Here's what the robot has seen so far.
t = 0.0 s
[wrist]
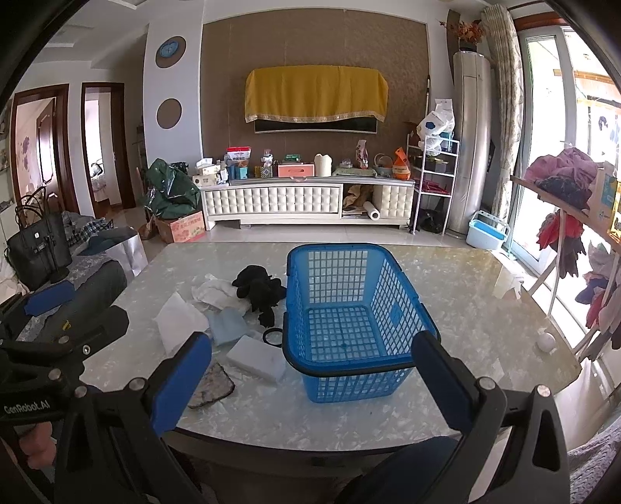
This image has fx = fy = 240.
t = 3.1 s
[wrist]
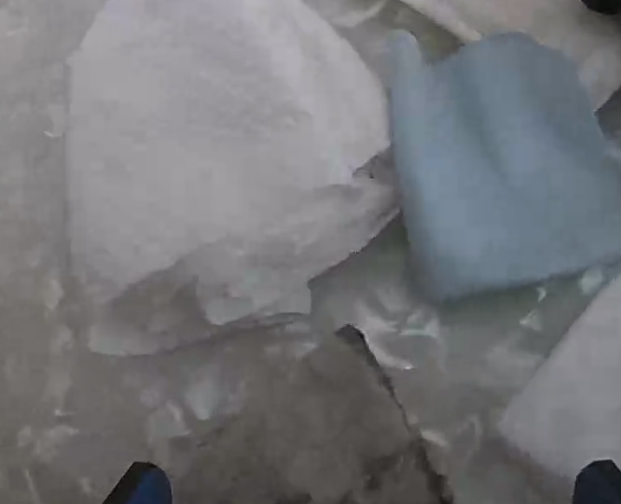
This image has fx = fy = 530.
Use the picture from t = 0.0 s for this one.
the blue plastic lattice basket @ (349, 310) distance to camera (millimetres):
469
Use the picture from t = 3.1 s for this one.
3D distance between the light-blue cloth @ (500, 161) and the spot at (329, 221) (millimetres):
57
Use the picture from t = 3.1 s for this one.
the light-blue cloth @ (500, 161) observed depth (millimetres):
150
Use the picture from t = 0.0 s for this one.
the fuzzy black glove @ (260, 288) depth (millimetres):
452
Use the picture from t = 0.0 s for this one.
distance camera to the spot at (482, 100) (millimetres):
1179
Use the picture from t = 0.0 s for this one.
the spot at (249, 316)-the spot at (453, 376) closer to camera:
spot at (453, 376)
